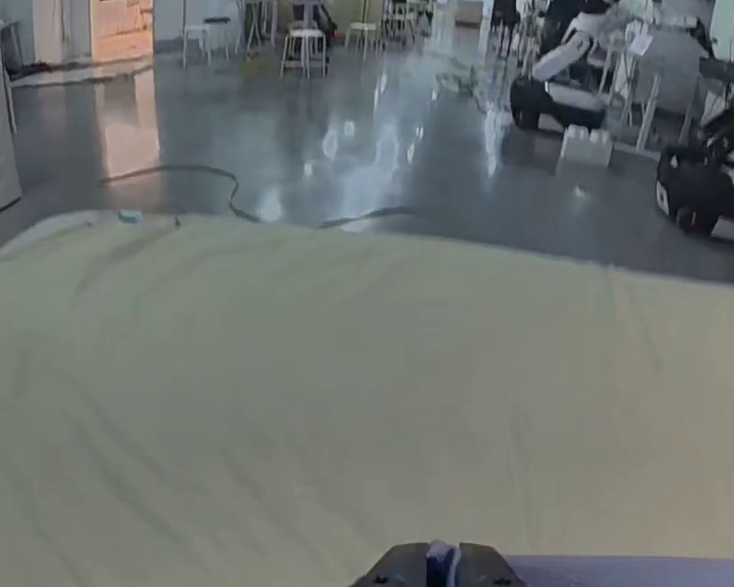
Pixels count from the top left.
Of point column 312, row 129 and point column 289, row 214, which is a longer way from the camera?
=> point column 312, row 129
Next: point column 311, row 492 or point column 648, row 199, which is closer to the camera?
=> point column 311, row 492
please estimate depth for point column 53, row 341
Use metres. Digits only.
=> 0.62
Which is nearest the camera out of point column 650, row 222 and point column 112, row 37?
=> point column 650, row 222
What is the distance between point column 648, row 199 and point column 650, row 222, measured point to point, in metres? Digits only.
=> 0.35
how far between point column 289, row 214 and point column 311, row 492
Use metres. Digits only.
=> 1.80
